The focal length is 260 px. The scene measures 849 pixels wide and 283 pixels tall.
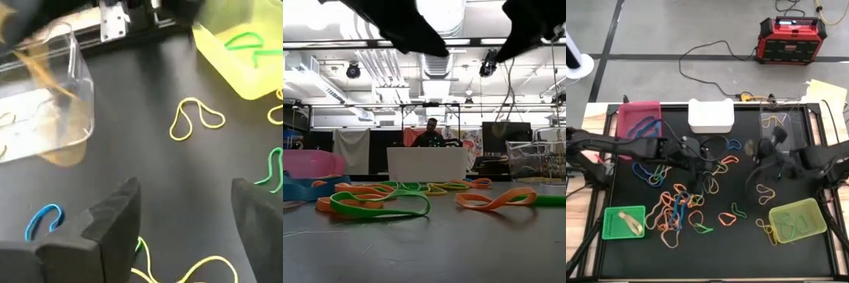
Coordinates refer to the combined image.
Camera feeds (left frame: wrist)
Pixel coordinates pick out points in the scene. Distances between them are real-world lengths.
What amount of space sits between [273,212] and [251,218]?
1.4cm

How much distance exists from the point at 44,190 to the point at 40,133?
10.4cm

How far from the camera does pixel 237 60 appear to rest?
326 mm

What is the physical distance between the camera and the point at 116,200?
3.21 inches

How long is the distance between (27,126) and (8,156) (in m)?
0.056

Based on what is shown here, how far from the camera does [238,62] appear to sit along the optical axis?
1.063 ft

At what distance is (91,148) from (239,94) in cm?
23.6

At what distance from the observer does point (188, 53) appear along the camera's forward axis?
44.9 cm

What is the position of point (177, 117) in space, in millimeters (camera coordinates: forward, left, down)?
(378, -54, -36)

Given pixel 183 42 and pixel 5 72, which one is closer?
pixel 183 42

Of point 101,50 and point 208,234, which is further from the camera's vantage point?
point 101,50

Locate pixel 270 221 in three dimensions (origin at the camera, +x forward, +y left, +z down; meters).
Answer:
(0.070, -0.037, 0.023)

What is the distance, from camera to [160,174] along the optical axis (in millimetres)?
336

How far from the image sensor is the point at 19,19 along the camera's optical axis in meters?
0.147

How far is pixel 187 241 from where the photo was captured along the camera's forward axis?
0.281m

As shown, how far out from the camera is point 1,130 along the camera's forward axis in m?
0.453

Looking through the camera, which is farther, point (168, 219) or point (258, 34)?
point (258, 34)
